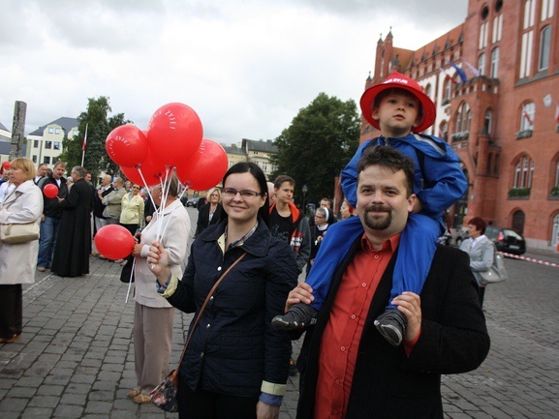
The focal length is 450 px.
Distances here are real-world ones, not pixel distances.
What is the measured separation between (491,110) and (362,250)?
39.2m

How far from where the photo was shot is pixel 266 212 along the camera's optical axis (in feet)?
9.74

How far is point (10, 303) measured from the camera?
5111mm

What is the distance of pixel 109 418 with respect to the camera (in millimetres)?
3697

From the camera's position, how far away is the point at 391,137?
2.66 meters

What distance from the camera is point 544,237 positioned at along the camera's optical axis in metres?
30.2

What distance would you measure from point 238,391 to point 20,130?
9.48 meters

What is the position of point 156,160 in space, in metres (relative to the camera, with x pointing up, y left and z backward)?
(0.42, 1.04, -3.77)

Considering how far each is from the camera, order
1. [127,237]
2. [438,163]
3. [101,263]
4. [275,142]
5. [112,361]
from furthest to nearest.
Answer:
[275,142] > [101,263] > [112,361] > [127,237] > [438,163]

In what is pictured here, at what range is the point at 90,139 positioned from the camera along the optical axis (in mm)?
56302

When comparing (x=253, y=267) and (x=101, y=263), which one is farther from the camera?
(x=101, y=263)

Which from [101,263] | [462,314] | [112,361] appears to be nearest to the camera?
[462,314]

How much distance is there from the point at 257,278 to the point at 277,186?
309 cm

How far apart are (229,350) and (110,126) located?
59755mm

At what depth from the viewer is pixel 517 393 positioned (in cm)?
511

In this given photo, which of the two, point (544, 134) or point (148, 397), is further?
point (544, 134)

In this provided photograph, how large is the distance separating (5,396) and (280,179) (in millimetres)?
3627

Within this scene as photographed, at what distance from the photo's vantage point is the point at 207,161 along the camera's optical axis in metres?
3.75

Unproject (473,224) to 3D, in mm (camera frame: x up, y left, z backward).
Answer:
(-275, -3432, -8069)

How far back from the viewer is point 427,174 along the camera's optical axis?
252 centimetres

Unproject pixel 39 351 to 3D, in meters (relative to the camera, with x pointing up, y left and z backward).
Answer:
(-1.61, 2.71, -4.98)

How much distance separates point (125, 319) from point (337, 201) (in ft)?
177

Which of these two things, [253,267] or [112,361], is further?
[112,361]
